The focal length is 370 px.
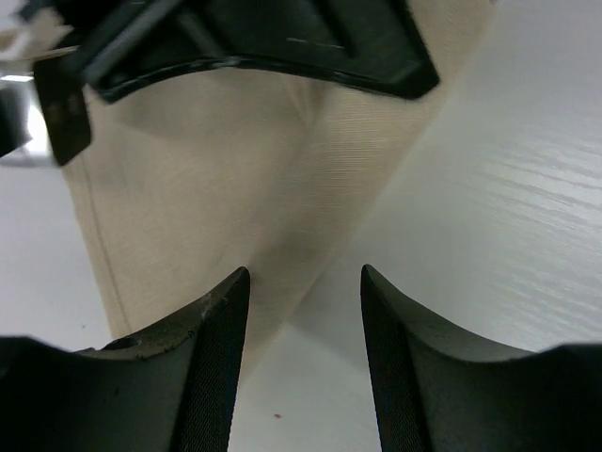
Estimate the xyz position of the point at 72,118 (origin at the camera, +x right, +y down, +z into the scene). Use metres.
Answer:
(-0.096, -0.045, 0.150)

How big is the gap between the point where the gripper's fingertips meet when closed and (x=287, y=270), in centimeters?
3.3

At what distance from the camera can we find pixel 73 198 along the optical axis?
251 mm

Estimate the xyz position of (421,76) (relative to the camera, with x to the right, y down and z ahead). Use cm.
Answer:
(4.3, -5.6, 13.6)

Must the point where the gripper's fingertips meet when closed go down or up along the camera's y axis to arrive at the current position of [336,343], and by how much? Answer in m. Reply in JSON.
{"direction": "down", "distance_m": 0.037}

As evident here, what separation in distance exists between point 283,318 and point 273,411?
5.1 centimetres

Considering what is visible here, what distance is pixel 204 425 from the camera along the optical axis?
85 mm

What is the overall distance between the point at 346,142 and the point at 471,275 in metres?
0.08

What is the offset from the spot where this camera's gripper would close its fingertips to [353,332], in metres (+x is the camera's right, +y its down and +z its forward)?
(0.024, 0.031, 0.026)

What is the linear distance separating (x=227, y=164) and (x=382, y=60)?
0.338 feet

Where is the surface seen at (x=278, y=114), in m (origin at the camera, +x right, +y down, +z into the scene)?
(-0.014, -0.058, 0.189)

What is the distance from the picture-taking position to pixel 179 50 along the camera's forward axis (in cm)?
11.5

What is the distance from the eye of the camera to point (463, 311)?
0.15 metres

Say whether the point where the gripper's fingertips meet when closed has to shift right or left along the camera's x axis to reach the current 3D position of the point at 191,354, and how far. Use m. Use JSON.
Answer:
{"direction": "left", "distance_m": 0.022}

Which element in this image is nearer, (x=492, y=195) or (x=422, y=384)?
(x=422, y=384)

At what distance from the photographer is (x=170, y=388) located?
6.4 cm

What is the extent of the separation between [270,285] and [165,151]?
105 millimetres

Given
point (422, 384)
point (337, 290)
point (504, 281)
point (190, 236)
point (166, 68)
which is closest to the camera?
point (422, 384)

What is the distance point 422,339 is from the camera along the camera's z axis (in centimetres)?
8.1

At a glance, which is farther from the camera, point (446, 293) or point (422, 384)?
point (446, 293)

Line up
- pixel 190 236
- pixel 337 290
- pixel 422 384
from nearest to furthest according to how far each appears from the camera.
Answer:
pixel 422 384 < pixel 337 290 < pixel 190 236

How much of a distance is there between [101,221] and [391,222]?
7.42 inches

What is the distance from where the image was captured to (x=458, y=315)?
15.6cm

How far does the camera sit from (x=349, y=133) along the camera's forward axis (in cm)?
15.4

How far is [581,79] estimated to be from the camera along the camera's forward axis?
139 mm

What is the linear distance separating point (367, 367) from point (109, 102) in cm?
15.1

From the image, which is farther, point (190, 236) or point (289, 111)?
point (190, 236)
